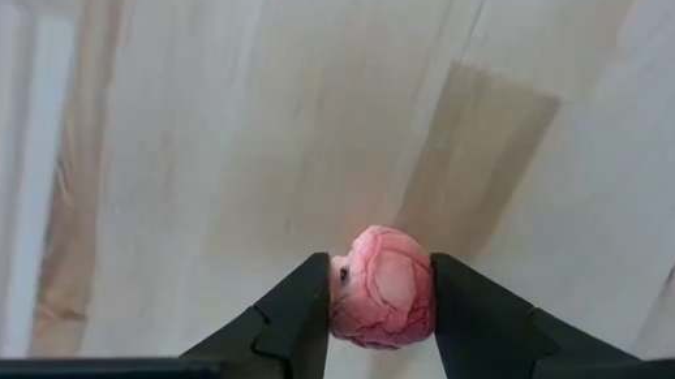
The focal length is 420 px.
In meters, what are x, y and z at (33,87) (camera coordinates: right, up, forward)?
(-0.083, 0.028, 0.118)

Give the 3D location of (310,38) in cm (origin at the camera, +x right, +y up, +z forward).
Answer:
(-0.7, 3.9, 11.1)

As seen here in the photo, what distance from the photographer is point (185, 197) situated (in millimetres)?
125

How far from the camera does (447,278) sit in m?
0.090

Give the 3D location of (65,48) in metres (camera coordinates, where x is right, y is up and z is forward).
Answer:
(-0.072, 0.037, 0.114)

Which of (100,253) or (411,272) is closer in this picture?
(411,272)

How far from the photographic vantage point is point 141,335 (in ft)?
0.464

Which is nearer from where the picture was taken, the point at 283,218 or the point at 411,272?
the point at 411,272

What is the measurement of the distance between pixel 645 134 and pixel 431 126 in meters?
0.059

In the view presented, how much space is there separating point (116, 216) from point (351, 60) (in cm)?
8.4

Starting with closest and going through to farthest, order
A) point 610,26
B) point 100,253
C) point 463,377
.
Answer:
1. point 463,377
2. point 610,26
3. point 100,253

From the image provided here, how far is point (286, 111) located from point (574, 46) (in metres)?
0.078

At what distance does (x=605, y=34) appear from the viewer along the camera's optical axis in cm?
10.7

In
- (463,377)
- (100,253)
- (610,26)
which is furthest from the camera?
(100,253)

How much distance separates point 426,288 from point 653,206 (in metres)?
0.077

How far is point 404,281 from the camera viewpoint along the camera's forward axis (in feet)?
0.308

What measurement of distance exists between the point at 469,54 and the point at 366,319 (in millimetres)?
72

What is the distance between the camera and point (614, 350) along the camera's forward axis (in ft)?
0.194

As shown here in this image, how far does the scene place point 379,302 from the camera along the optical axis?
9.2cm

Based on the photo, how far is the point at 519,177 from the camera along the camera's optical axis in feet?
0.390

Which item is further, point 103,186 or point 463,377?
point 103,186

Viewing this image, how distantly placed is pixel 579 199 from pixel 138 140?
0.418 feet

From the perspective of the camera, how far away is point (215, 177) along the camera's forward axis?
12.3 cm
